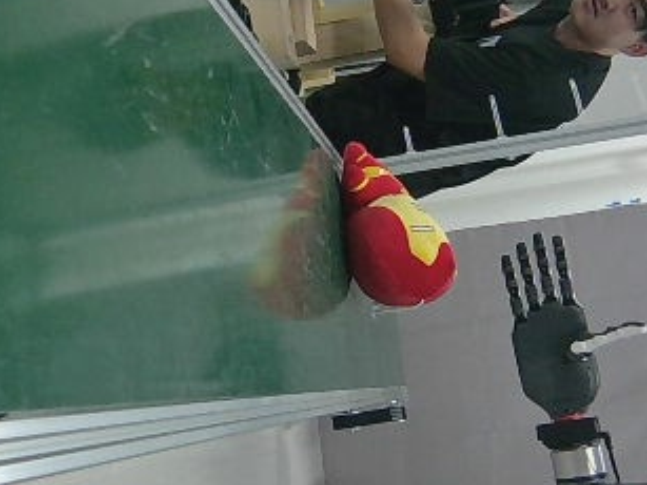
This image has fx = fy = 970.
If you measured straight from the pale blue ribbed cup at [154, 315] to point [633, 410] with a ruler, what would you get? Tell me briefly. I can't spot any pale blue ribbed cup.
